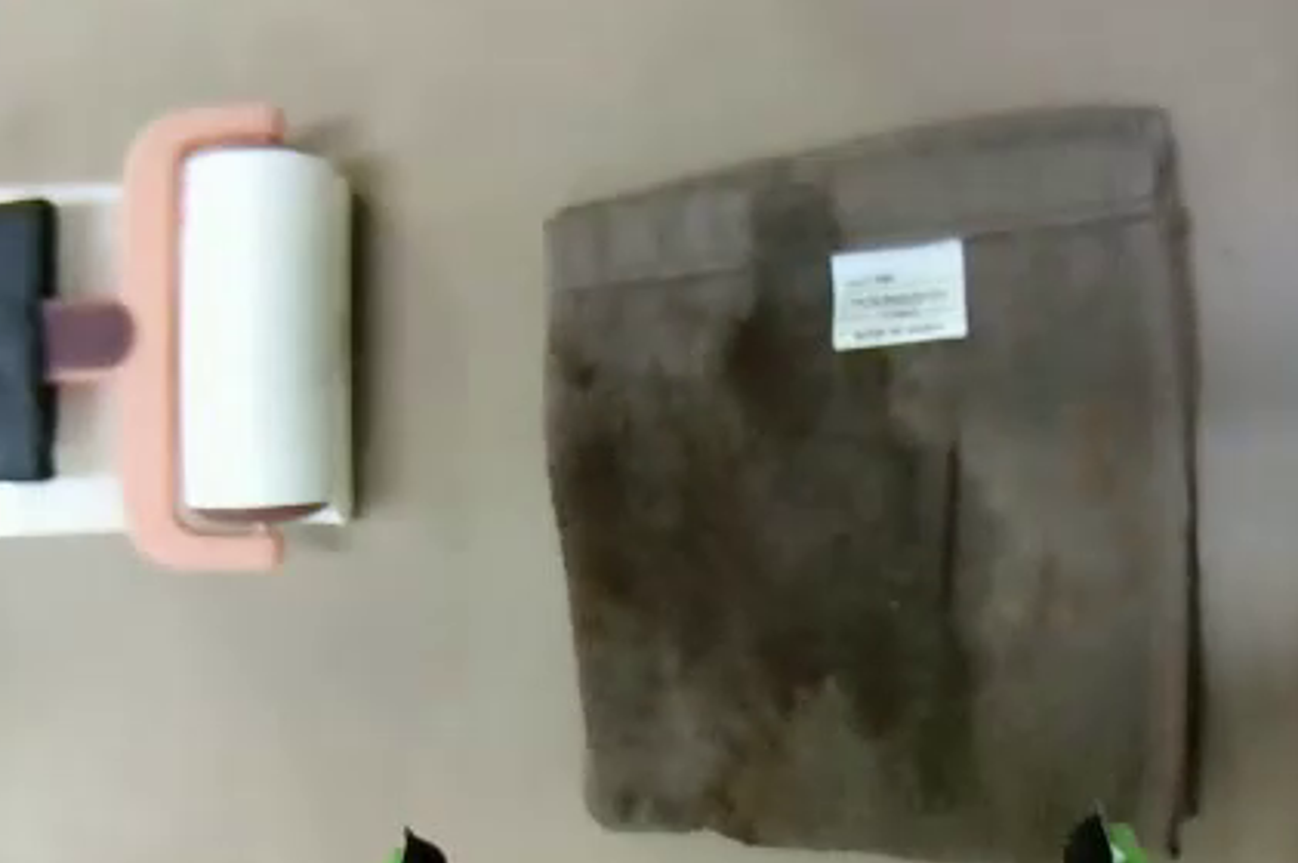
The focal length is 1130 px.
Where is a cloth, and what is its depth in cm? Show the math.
Location: (870, 507)
Endpoints: (855, 141), (900, 855)
Size in the image = √((900 - 855)² + (855 - 141)²) = 715 px
Physical size ≈ 16.8 cm
Depth = focal length × physical size / size in the image = 1130 × 16.8 / 715 = 26.6 cm
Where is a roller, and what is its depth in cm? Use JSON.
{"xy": [260, 331], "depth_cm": 29.1}
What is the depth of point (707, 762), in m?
0.275
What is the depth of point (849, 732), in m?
0.259
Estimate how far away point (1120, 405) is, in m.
0.228
